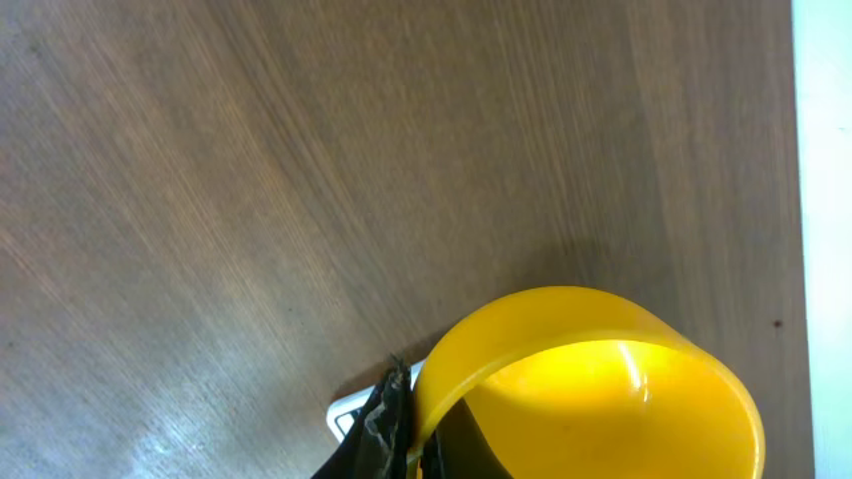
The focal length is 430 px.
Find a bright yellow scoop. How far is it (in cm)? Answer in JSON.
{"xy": [602, 399], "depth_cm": 10.4}
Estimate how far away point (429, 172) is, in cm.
31.8
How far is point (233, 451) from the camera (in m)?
0.35
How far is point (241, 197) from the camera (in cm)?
29.1
